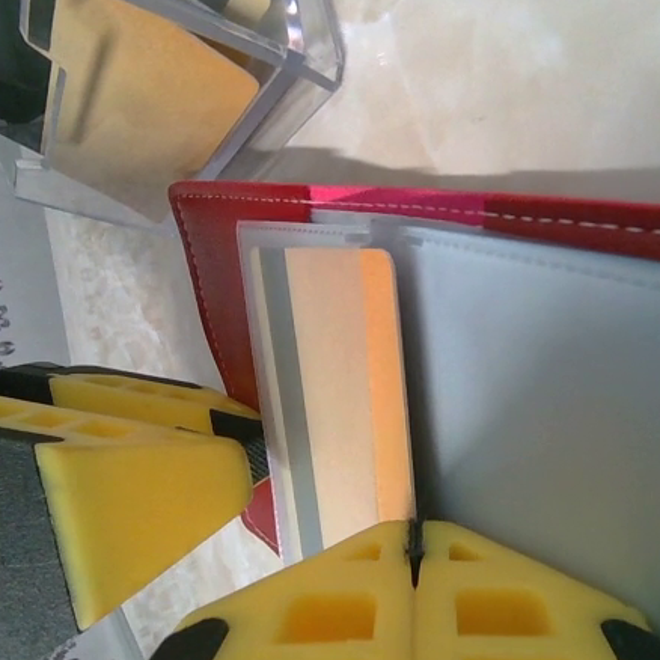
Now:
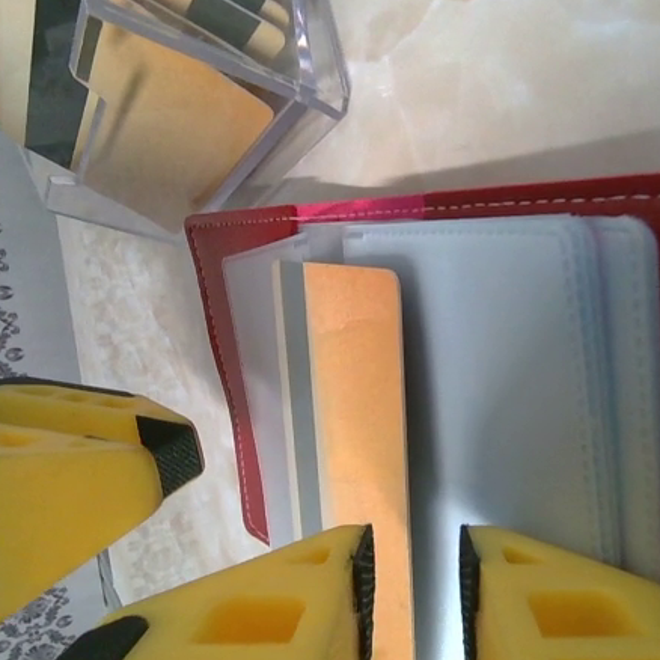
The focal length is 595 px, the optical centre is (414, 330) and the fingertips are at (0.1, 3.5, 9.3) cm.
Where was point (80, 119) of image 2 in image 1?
[45, 94]
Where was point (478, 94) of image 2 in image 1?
[497, 55]
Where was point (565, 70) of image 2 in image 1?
[606, 22]
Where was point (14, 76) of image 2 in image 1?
out of view
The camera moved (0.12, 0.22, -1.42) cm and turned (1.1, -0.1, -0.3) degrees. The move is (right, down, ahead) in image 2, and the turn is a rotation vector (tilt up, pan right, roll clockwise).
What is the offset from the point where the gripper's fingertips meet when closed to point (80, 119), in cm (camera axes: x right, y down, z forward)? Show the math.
In image 1: (45, 94)
Lens distortion: small
Without the rotation = (45, 94) rotated by (-1.1, 0.1, 0.3) degrees = (50, 105)
Disparity in x = 50 - 80 = -30 px
Pixels from centre = 50 - 414 = -364 px
Depth = (focal length * move right - pixels from centre * move ahead) / disparity = (595 * 0.12 - (-364) * (-1.42)) / (-30) = (71.4 - 516.88) / (-30) = -445.48 / (-30) = 14.8 cm
Right of the camera = (x - centre x) * depth / focal length = (80 - 414) * 14.8 / 595 = -8.3 cm
Down from the camera = (y - centre y) * depth / focal length = (119 - 330) * 14.8 / 595 = -5.2 cm
From the fingertips = (right, down, depth) - fingertips = (-8.3, -5.2, 14.8) - (0.1, 3.5, 9.3) = (-8.4, -8.7, 5.5) cm
Would the fingertips close on that exact spot? no
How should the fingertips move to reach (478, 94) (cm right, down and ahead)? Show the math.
In image 1: (497, 55)
Lens distortion: small
Without the rotation = (497, 55) rotated by (-1.1, 0.1, 0.3) degrees = (499, 69)
Disparity in y = 69 - 94 = -25 px
Pixels from centre = 69 - 330 = -261 px
Depth = (focal length * move down - pixels from centre * move ahead) / disparity = (595 * 0.22 - (-261) * (-1.42)) / (-25) = (130.9 - 370.62) / (-25) = -239.72 / (-25) = 9.6 cm
Right of the camera = (x - centre x) * depth / focal length = (478 - 414) * 9.6 / 595 = 1.0 cm
Down from the camera = (y - centre y) * depth / focal length = (94 - 330) * 9.6 / 595 = -3.8 cm
From the fingertips = (right, down, depth) - fingertips = (1.0, -3.8, 9.6) - (0.1, 3.5, 9.3) = (0.9, -7.3, 0.3) cm
Would the fingertips close on that exact spot? no
